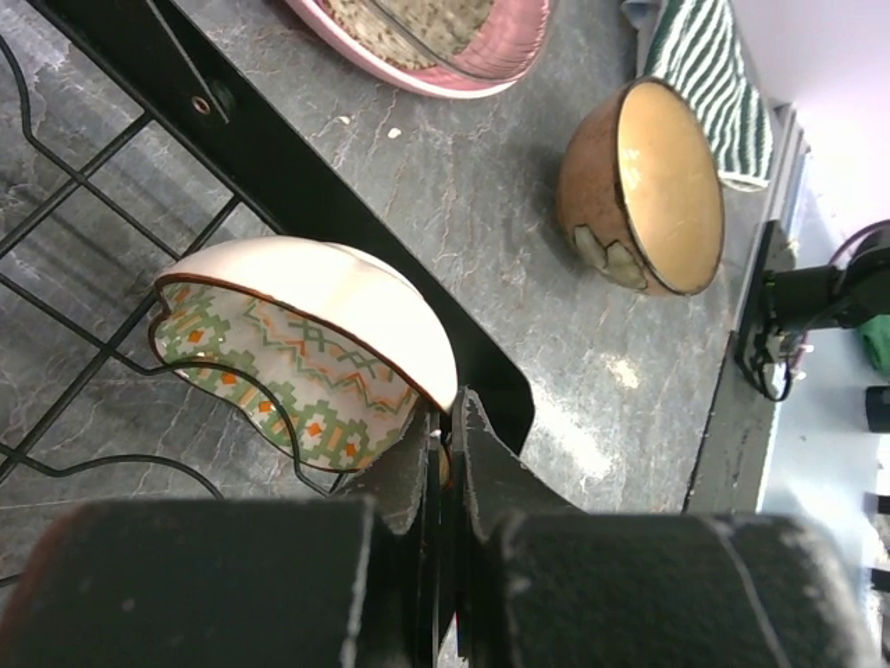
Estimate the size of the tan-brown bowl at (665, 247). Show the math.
True size ≈ 12.0 cm
Edges: (640, 80), (640, 291)
Apparent size = 291 - 80 = 211 px
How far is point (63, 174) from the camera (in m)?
0.177
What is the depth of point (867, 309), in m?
0.474
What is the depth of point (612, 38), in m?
0.415
